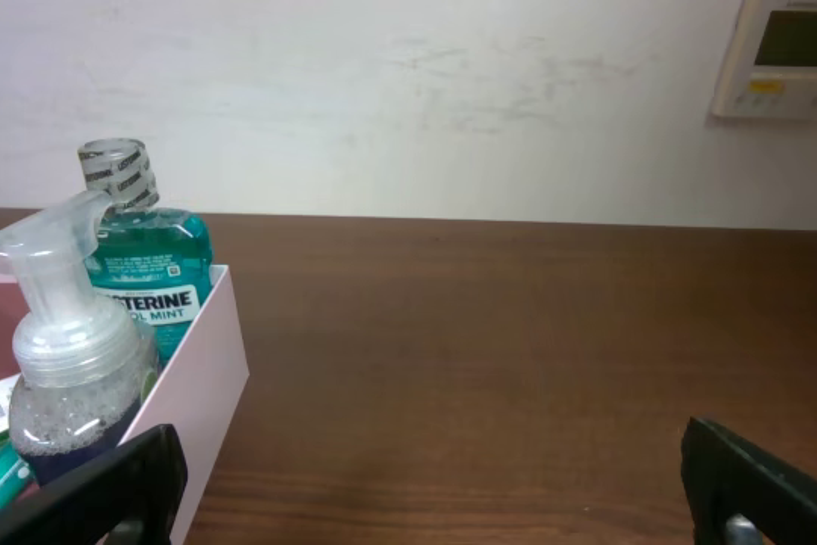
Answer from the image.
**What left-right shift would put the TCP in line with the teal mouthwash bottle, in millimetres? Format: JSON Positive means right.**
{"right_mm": -156}

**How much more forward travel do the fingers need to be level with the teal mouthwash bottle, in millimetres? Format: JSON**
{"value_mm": 183}

